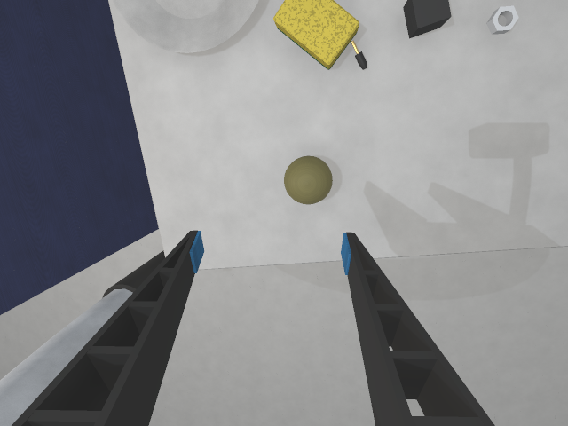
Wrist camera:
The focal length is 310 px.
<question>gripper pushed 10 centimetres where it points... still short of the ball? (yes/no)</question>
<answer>yes</answer>
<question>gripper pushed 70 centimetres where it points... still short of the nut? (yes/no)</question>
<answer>no</answer>
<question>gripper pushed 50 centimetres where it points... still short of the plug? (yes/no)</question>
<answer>no</answer>
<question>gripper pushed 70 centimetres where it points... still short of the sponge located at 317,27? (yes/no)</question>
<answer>no</answer>
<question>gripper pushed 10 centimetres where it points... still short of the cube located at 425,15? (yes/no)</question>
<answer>yes</answer>
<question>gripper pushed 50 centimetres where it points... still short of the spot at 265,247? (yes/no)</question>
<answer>no</answer>
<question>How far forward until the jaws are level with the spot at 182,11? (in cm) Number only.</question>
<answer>38.1</answer>
